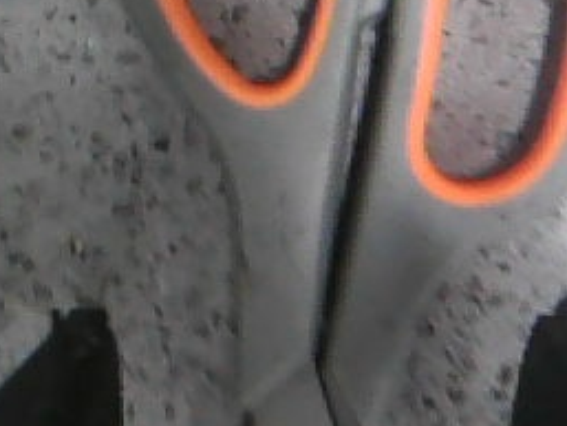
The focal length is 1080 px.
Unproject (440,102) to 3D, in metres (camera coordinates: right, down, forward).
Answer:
(0.025, -0.018, 0.174)

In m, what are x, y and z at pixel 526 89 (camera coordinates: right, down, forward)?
(0.039, -0.020, 0.172)

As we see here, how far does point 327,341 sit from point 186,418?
0.029 metres

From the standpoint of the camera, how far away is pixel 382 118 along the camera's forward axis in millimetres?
165

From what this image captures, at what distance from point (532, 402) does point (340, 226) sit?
66 millimetres

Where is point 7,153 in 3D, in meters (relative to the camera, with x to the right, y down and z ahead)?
(-0.045, -0.010, 0.181)

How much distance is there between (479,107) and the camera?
0.568 ft

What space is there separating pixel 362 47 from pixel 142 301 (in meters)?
0.055

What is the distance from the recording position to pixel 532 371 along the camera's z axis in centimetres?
11.0

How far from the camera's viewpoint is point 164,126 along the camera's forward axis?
179mm

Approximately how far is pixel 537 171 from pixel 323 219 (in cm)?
3.3

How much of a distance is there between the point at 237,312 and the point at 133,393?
2.2cm

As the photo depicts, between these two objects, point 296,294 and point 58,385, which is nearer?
point 58,385

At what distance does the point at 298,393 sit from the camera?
173 millimetres

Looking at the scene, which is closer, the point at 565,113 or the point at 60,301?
the point at 565,113

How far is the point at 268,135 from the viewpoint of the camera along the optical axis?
16.7 cm

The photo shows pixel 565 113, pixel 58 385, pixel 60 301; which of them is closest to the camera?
pixel 58 385

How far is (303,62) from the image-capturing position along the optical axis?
166 mm

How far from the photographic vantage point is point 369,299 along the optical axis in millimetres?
168

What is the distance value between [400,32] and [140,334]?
0.214 ft

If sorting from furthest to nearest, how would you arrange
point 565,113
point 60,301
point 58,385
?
point 60,301 → point 565,113 → point 58,385

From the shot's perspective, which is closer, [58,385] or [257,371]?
[58,385]

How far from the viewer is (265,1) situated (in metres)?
0.175
